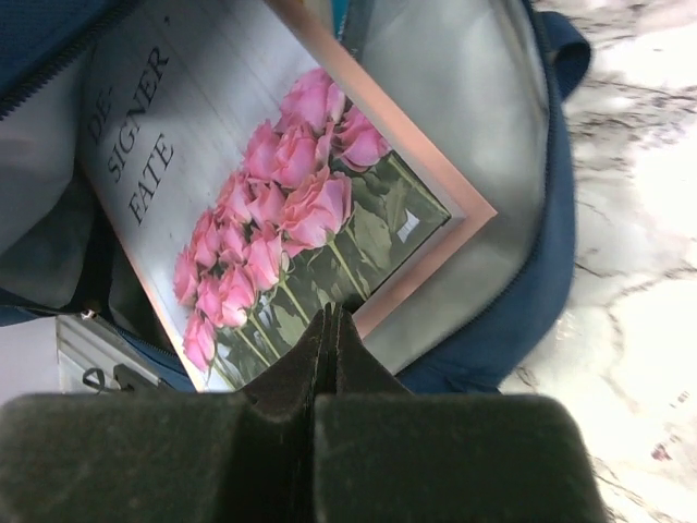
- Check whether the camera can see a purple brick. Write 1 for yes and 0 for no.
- 0
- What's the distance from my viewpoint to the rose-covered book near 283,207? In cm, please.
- About 19.0 cm.
